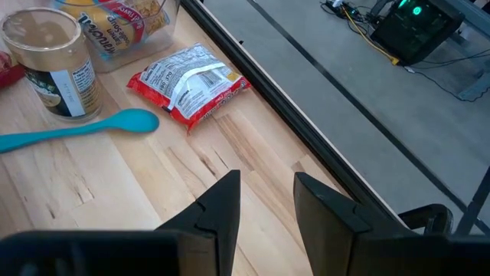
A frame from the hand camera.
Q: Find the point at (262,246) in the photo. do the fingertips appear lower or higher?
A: Higher
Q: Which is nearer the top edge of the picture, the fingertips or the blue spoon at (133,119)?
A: The blue spoon at (133,119)
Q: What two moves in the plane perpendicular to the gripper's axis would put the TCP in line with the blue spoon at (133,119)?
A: Left: 6.0 in, then down: 1.3 in
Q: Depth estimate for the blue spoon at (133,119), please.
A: 12.4 in
